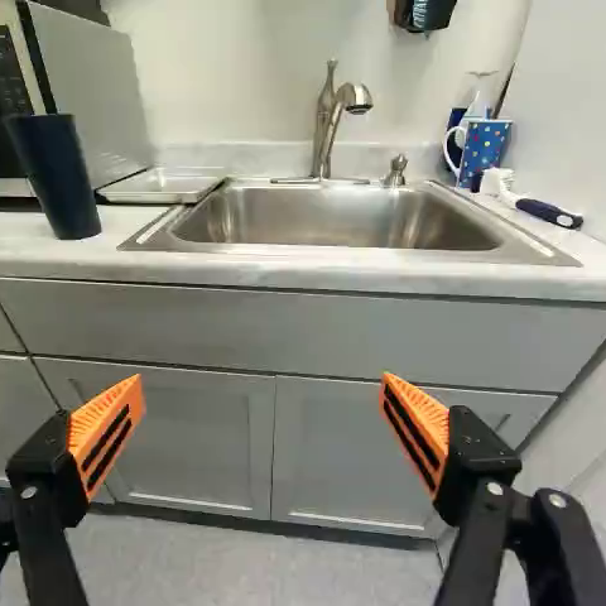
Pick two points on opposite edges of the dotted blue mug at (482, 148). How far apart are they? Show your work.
Real size ≈ 11.6 cm
Endpoints: (470, 121), (491, 167)
Apparent size = √((491 − 470)² + (167 − 121)²) = 51 px
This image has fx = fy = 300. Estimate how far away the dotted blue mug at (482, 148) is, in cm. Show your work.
Distance = focal length × real size ÷ apparent size = 300 × 11.6 ÷ 51 = 68.2 cm
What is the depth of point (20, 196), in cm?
58.4
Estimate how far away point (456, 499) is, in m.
0.112
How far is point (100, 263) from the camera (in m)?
0.426
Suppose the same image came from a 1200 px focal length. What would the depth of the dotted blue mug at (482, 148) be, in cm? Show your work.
Distance = focal length × real size ÷ apparent size = 1200 × 11.6 ÷ 51 = 272.9 cm
